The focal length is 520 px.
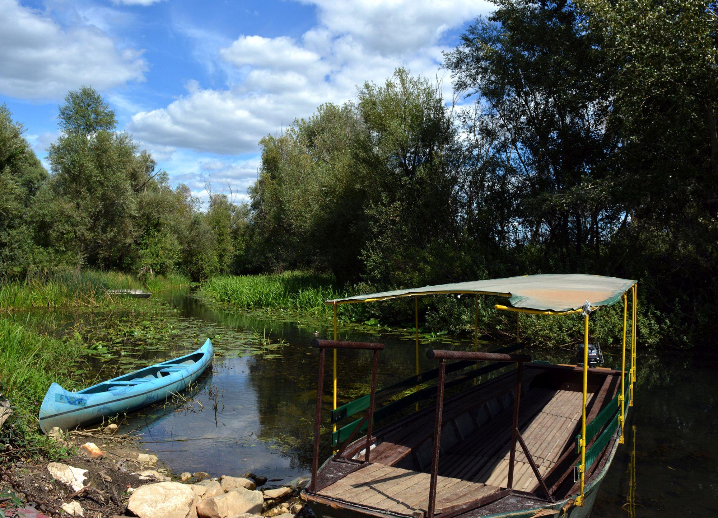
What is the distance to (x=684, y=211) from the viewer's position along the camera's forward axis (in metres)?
13.3

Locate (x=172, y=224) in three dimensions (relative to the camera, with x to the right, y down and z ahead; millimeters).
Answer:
(-12435, -2310, 34594)

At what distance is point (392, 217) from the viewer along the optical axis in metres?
19.6

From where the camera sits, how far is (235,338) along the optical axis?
15.3m

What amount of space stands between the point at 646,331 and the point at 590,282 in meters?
7.96

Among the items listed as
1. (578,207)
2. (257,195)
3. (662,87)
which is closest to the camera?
(662,87)

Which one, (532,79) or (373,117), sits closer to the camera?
(532,79)

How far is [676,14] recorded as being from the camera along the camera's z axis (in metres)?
11.7

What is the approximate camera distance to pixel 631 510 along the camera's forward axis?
17.3 ft

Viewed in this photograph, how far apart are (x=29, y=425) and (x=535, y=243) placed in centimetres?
1519

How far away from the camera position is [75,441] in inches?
263

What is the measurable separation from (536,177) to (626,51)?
5.26 metres

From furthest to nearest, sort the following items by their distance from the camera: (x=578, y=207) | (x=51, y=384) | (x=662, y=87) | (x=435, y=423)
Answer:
(x=578, y=207) > (x=662, y=87) > (x=51, y=384) > (x=435, y=423)

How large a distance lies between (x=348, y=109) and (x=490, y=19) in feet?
56.4

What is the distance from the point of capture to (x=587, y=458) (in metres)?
4.36

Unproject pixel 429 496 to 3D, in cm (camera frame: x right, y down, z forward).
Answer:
(48, 160, 350)

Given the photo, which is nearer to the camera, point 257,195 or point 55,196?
point 55,196

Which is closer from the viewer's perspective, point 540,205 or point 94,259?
point 540,205

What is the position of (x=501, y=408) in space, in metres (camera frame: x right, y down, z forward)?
(1.96, 2.05, 7.13)

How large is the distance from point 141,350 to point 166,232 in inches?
857

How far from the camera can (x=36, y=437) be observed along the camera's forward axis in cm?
544

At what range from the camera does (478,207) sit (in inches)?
728

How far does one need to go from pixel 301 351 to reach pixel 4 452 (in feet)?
28.5
